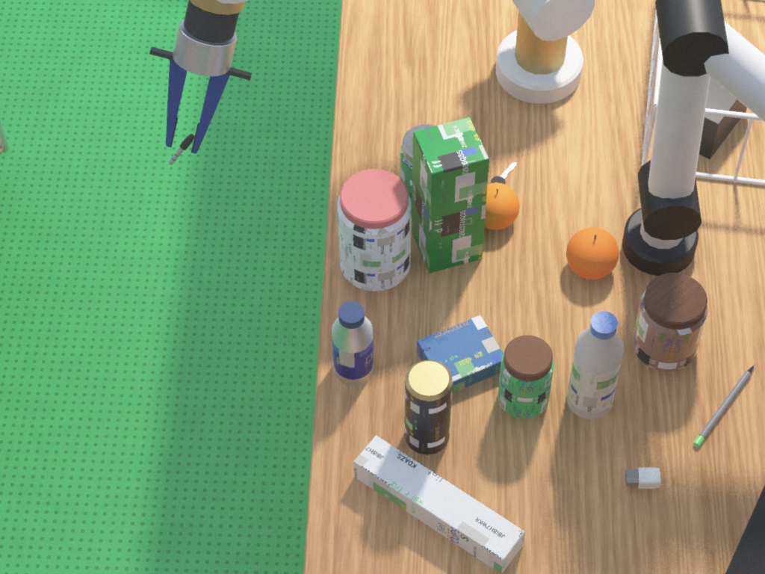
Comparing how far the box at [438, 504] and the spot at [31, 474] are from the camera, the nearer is the box at [438, 504].
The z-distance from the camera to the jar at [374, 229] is 2.0 m.
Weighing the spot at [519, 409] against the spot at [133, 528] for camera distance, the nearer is the spot at [519, 409].
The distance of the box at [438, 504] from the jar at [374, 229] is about 0.3 m.
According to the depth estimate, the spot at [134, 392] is 2.8 m from the camera.
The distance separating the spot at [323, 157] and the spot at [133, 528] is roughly 0.8 m.
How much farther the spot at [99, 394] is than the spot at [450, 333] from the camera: 0.8 m.
